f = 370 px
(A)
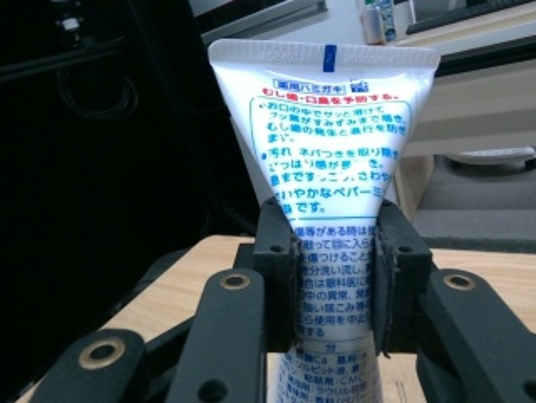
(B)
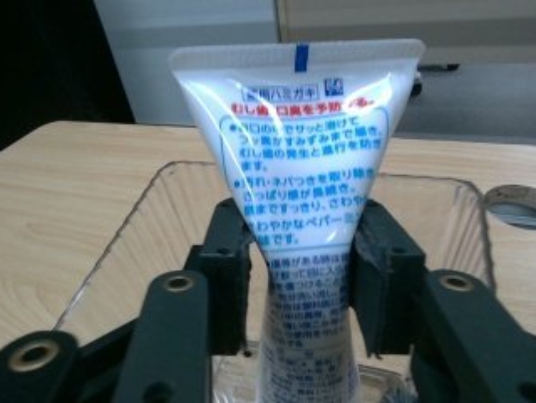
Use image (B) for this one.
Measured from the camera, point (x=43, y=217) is 0.33 metres away.
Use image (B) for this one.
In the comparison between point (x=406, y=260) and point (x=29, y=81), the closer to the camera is point (x=406, y=260).
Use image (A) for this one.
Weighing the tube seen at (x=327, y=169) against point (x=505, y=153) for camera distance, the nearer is the tube seen at (x=327, y=169).
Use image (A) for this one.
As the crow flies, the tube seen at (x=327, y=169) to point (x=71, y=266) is 1.32 metres.
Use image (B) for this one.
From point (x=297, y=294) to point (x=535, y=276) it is 0.20 metres.
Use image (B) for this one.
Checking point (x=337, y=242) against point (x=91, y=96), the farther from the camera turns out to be point (x=91, y=96).
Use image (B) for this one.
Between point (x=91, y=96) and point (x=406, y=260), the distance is 1.48 metres.
